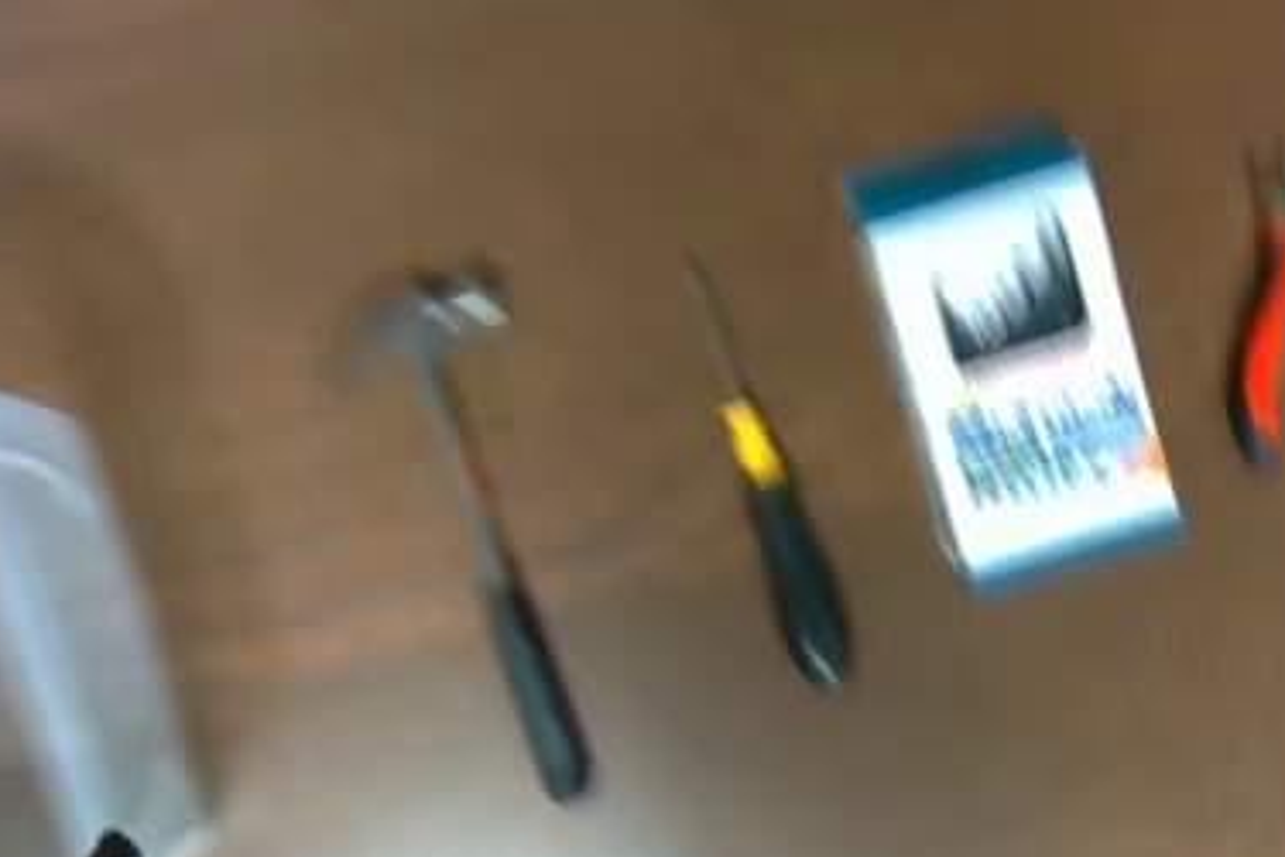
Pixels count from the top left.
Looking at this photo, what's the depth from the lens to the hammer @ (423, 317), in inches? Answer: ~15.0 in
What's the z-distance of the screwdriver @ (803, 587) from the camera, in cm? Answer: ~37.9 cm
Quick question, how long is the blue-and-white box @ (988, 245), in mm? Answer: ~147 mm
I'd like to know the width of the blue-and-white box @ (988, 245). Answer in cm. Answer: ~7.7 cm
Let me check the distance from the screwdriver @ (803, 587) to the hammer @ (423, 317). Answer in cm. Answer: ~16.0 cm
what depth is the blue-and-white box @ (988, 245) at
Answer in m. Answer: ~0.366 m
